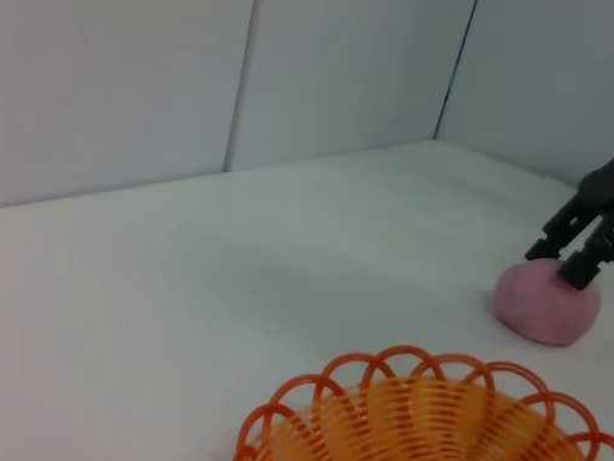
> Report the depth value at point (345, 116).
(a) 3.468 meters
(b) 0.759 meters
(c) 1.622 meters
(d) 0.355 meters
b
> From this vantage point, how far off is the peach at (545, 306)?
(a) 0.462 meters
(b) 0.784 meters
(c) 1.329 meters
a
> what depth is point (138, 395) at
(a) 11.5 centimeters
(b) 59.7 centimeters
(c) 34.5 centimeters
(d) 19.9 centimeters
c
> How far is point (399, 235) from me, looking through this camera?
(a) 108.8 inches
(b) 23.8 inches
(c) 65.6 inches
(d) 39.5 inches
b
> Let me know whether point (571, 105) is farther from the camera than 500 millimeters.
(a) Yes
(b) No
a
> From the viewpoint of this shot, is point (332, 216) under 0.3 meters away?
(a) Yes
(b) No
b
